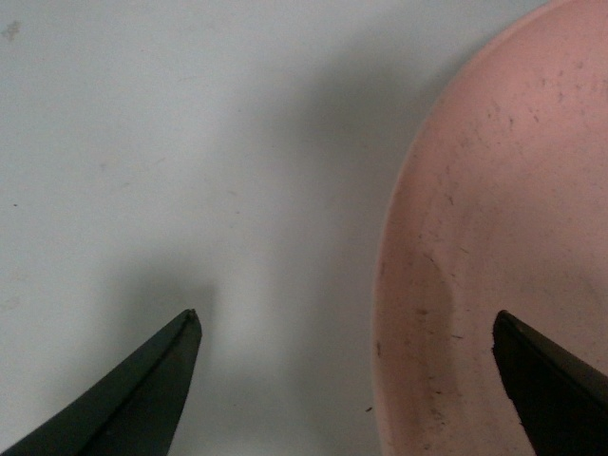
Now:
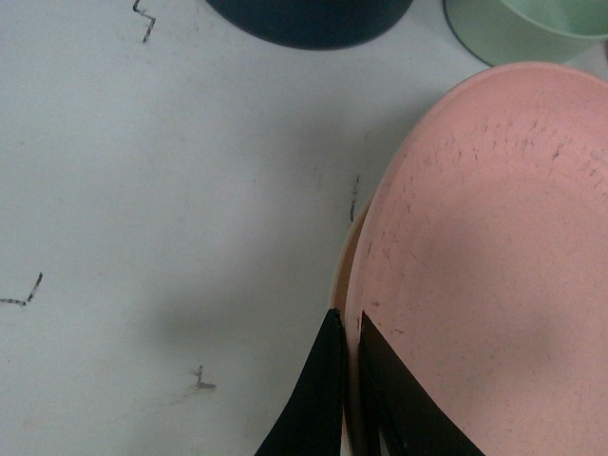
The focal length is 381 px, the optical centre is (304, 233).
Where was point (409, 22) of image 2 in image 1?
out of view
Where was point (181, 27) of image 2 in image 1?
out of view
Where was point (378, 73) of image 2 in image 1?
out of view
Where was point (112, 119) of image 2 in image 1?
out of view
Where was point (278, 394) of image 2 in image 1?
out of view
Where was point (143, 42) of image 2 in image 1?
out of view
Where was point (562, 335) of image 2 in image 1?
out of view
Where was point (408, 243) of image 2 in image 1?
moved
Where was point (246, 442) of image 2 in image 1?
out of view
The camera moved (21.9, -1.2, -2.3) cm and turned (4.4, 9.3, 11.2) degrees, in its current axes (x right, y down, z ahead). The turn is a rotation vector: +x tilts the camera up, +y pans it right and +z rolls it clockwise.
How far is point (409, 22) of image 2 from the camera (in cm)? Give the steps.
In image 1: out of view, so can't triangulate
Depth ≈ 25.2 cm
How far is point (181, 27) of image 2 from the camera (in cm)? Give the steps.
In image 1: out of view, so can't triangulate
Depth ≈ 22.0 cm
